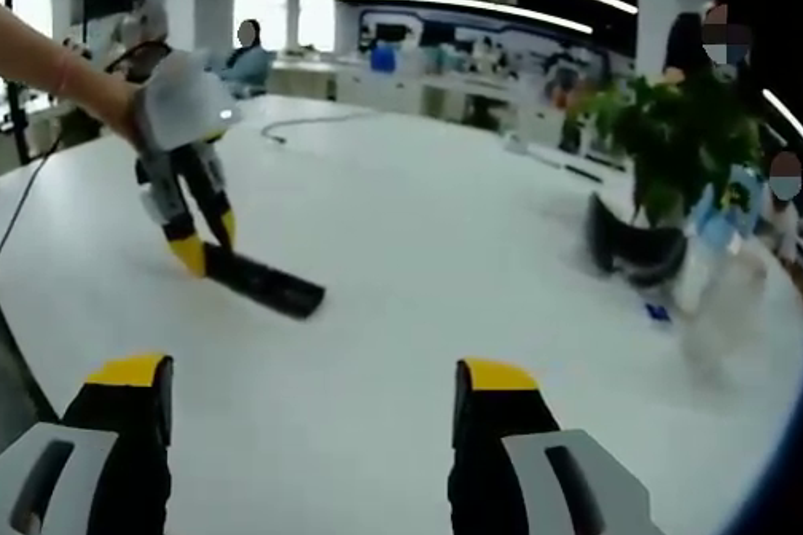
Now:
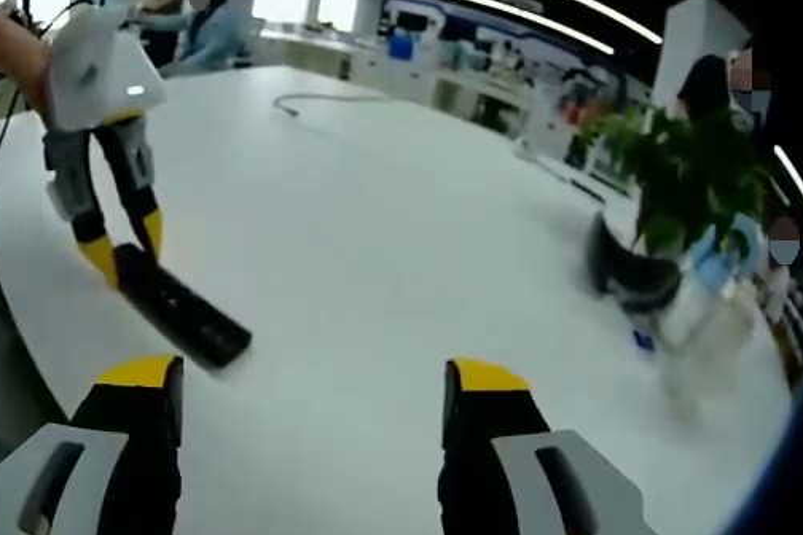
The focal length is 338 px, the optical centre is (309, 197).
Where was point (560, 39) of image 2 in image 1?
[538, 26]
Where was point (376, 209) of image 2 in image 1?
[372, 223]
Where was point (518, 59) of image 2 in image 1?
[500, 54]
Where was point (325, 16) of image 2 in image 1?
[305, 39]
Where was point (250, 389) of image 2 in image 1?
[265, 407]
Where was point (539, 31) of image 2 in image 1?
[516, 22]
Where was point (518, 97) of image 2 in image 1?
[505, 92]
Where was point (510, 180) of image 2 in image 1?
[504, 175]
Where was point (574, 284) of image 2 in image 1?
[578, 267]
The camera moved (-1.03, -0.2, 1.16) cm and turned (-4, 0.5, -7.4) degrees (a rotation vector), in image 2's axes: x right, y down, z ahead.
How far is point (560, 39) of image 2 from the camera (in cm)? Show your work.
In image 1: (538, 26)
Lens distortion: too large to triangulate
Depth by eye ≈ 339.4 cm
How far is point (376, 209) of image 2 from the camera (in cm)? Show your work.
In image 1: (372, 223)
Lens distortion: small
With the camera's turn undone = (372, 223) rotated by (4, -0.5, 7.4) degrees = (366, 207)
Disparity in x = 366 - 376 = -10 px
Pixels from centre = 366 - 309 = 57 px
Depth = (focal length * move right - pixels from centre * move ahead) / disparity = (338 * (-1.03) - 57 * 1.16) / (-10) = (-348.14 - 66.12) / (-10) = -414.26 / (-10) = 41.4 cm
